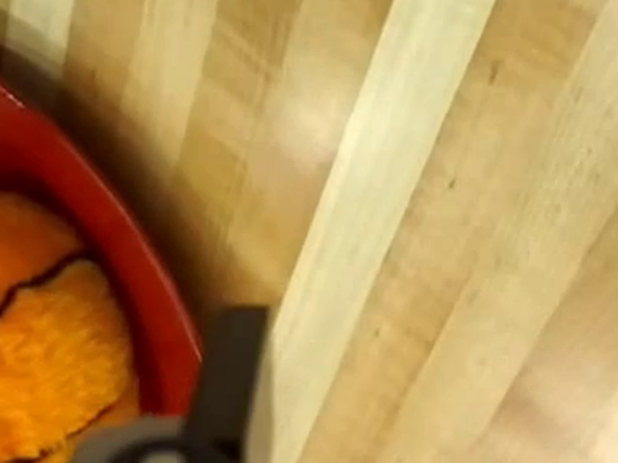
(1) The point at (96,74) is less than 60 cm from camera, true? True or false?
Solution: True.
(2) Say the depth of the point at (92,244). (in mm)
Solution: ~406 mm.
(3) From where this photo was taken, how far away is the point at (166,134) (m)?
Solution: ~0.383 m.
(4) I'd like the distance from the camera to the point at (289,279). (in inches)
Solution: ~14.9 in.
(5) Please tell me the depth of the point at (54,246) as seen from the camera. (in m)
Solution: ~0.389 m.
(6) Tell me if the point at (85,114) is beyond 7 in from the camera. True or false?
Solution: True.
